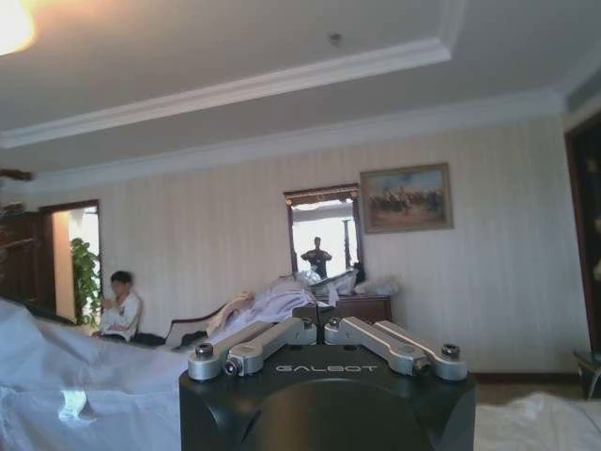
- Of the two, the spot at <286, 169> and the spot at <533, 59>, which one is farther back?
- The spot at <286, 169>
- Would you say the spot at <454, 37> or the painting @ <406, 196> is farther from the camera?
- The painting @ <406, 196>
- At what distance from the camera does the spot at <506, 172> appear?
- 3.27 meters
